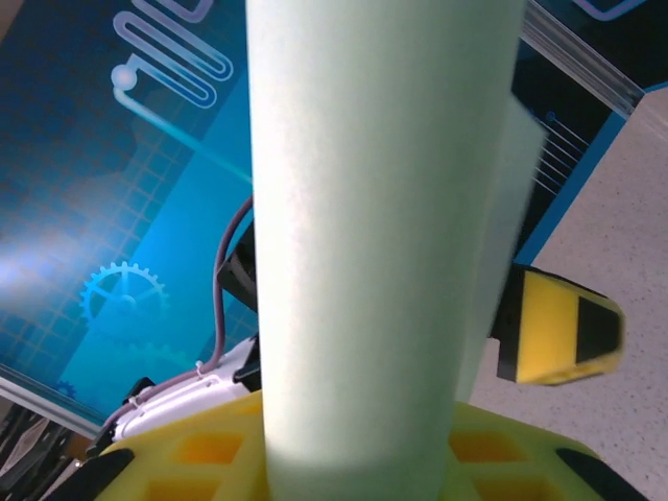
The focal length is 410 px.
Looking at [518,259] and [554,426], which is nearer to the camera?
[554,426]

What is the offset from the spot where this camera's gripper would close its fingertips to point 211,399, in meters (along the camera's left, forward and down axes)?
(0.107, 0.253, 0.088)

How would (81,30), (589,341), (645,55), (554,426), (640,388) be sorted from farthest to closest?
(645,55), (81,30), (554,426), (640,388), (589,341)

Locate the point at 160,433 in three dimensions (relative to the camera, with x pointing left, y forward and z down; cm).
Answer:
(3.0, 6.9, 3.0)

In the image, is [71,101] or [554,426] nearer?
[554,426]

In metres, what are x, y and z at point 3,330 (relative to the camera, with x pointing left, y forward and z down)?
(0.551, 0.672, 0.126)

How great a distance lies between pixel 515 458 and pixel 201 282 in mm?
667

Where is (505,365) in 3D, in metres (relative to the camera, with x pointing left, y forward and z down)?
(-0.090, 0.215, 0.059)

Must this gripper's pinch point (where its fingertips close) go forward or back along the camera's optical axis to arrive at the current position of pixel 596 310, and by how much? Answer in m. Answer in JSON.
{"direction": "forward", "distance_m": 0.074}

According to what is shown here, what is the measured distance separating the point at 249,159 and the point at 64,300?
1.268 feet

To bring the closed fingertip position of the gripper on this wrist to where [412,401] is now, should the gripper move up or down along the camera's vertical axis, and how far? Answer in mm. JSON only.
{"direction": "up", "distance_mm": 17}

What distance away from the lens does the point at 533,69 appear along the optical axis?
0.75 meters

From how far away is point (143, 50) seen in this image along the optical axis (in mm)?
611

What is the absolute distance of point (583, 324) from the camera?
17.2 centimetres

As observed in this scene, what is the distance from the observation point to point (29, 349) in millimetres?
679

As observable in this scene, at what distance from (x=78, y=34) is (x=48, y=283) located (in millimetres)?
390

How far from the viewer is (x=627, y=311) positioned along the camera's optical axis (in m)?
0.49

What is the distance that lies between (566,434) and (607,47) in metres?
0.65

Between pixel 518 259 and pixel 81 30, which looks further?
pixel 518 259

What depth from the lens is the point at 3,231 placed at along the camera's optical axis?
647mm

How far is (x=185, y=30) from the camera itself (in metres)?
0.61

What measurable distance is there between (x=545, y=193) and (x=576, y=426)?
1.542 feet

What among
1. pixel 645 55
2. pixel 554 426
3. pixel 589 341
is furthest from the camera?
pixel 645 55

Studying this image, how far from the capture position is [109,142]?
632mm

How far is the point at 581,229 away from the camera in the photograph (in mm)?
646

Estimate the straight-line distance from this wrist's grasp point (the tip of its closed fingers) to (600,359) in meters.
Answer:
0.13

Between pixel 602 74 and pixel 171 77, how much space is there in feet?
2.43
